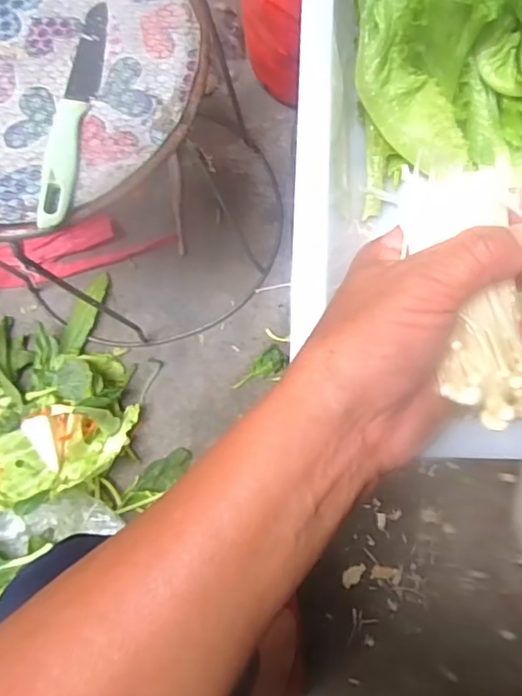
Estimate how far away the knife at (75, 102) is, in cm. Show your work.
Edge pixels: (98, 3), (45, 230)
Physical size across the line of sight ≈ 19.1 cm
Size in the image = √((98 - 45)² + (230 - 3)²) = 233 px
Focal length ≈ 560 px
Depth = focal length × physical size / size in the image = 560 × 19.1 / 233 = 45.9 cm
